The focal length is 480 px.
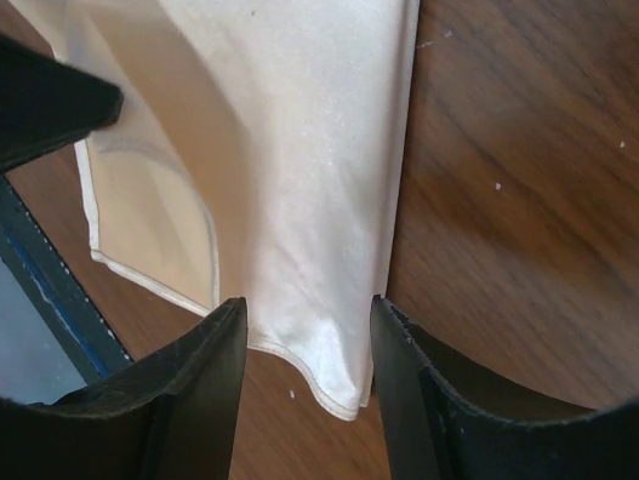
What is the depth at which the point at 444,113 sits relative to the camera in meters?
0.165

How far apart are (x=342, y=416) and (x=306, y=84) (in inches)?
6.45

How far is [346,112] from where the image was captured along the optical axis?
183mm

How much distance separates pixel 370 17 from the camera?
0.164 m

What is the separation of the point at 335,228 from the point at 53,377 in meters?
0.472

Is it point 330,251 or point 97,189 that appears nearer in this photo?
point 330,251

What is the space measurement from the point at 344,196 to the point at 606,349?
109 millimetres

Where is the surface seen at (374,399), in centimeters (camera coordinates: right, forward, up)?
(2.7, 23.7, -8.0)

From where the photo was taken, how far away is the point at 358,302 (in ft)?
0.694

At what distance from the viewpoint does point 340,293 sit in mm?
218

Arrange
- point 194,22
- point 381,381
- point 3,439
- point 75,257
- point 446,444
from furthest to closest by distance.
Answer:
point 75,257 > point 194,22 > point 381,381 > point 446,444 > point 3,439

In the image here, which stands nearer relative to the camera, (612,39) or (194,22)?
(612,39)

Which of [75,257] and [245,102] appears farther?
[75,257]

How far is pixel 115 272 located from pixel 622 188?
0.307 meters

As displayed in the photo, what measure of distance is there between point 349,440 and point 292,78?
19.1cm

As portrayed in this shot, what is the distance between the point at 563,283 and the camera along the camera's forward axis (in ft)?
0.529

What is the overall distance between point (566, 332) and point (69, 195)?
0.342 m

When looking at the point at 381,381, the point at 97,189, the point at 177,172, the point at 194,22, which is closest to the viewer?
the point at 381,381

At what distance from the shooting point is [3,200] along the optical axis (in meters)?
0.436

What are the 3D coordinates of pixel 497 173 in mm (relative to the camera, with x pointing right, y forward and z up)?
(60, 161, 22)

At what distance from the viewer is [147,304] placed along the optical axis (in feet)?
1.132

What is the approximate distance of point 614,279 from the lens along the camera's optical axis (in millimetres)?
151

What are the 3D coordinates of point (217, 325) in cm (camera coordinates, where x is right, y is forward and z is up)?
(-2.5, 11.5, -2.1)
